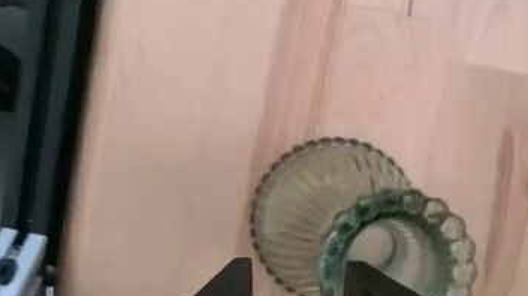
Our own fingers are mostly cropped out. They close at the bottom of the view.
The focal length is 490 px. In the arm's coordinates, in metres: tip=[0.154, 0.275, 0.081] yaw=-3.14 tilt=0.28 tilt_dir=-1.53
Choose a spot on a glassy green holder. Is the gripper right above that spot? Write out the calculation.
Glassy green holder: pixel (331, 193)
Going straight down, the gripper lands at: (288, 232)
Gap right in the picture ≈ 0.016 m
Gap up in the picture ≈ 0.016 m
Picture right, in the arm's axes = (cos(yaw), sin(yaw)) = (cos(-3.14), sin(-3.14)) = (-1.000, -0.002)
Picture up, in the arm's axes = (-sin(yaw), cos(yaw)) = (0.002, -1.000)
Move = gap right × picture right + gap up × picture up = 0.016 × (-1.000, -0.002) + 0.016 × (0.002, -1.000) = (-0.016, -0.016) m
Target = tip + move = (0.154, 0.275) + (-0.016, -0.016) = (0.138, 0.259) m
Distance to move = √((-0.016)² + (-0.016)²) = 0.023 m
Lined up (within 0.02 m)? 0.023 ≥ 0.02, so no
